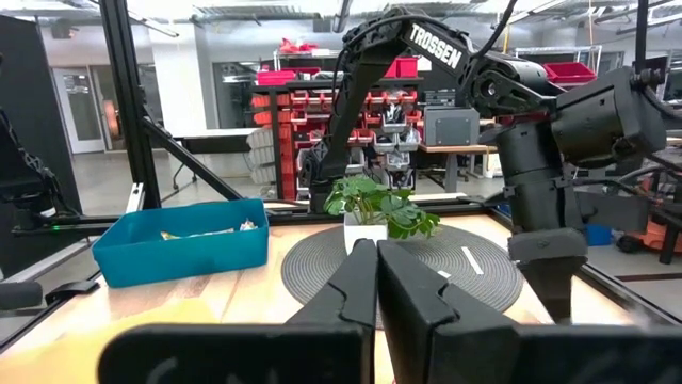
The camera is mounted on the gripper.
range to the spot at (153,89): 14.7 feet
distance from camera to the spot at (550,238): 1.0 feet
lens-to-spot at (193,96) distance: 15.0 feet
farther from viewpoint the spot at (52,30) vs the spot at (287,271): The spot at (52,30)
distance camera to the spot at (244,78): 15.2 feet
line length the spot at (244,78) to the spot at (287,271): 15.1 feet
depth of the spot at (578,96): 1.0 feet
